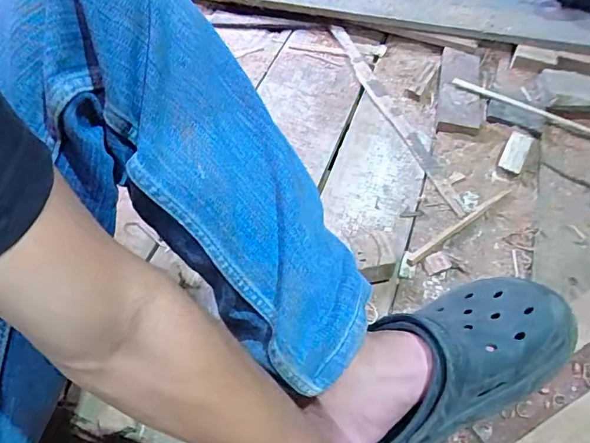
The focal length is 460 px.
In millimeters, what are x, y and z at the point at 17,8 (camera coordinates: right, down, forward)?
(-172, -132, 287)

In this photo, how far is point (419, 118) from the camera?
83.3cm

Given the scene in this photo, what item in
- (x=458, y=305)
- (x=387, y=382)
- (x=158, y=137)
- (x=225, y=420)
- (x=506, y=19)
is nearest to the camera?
(x=225, y=420)

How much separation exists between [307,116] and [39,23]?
23.75 inches

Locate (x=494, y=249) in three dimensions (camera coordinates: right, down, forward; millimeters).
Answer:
(302, 42, 701)

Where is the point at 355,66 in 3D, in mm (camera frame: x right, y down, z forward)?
(121, -308, 923)

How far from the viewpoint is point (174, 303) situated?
0.266m

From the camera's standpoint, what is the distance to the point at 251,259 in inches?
13.64

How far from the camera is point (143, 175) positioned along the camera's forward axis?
1.012ft

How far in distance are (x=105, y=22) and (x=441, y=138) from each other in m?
0.645

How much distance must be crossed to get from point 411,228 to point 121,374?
1.749 feet

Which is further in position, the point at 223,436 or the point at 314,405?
the point at 314,405

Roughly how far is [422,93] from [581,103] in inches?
11.33

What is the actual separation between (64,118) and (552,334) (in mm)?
407

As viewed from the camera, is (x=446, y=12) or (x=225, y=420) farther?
(x=446, y=12)

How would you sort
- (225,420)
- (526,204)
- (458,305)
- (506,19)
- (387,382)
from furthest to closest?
1. (506,19)
2. (526,204)
3. (458,305)
4. (387,382)
5. (225,420)

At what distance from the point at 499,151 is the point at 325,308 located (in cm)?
58.0

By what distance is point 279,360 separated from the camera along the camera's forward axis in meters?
0.347

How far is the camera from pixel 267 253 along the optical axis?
35.2cm

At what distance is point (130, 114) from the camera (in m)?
0.313

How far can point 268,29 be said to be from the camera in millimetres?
1004

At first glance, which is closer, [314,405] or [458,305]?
[314,405]

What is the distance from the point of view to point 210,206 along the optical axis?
0.326m
